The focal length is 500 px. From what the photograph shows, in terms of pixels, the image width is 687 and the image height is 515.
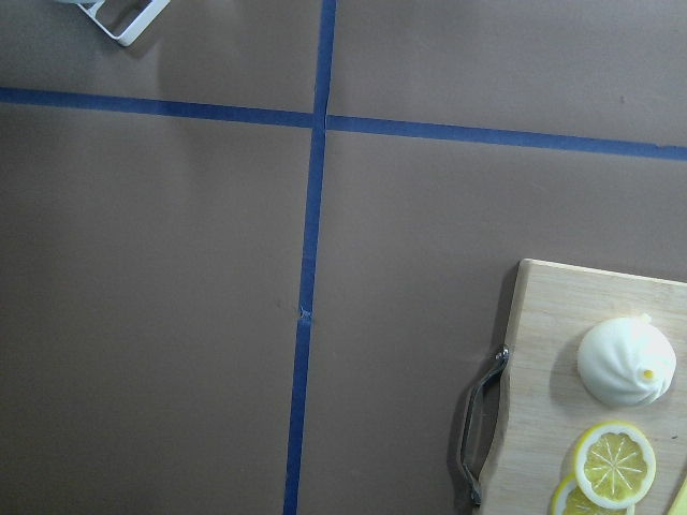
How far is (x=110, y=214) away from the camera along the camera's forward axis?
0.34 m

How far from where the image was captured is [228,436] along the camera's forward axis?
355 mm

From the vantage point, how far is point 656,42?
33.8cm

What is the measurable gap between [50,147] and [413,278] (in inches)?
10.34

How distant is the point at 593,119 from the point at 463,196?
0.10 meters

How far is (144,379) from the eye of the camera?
0.35 m

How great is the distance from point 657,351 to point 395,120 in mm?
221

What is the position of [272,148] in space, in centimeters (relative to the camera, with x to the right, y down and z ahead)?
(-4.9, -7.6, 33.9)

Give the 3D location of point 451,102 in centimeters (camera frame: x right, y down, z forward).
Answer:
(7.3, -10.7, 33.9)

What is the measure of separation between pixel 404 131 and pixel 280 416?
0.712ft

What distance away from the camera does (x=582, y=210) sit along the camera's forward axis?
346 millimetres

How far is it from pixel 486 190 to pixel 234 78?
0.19m

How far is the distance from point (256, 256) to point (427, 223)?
0.397ft

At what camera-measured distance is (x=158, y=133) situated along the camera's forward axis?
0.34m

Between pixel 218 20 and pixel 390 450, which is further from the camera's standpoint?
pixel 390 450

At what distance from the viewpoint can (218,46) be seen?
0.33 m

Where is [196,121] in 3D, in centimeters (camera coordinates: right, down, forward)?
(-9.9, -9.4, 33.7)

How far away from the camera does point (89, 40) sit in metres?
0.33

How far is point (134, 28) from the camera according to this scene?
32.9cm

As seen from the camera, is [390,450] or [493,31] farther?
[390,450]
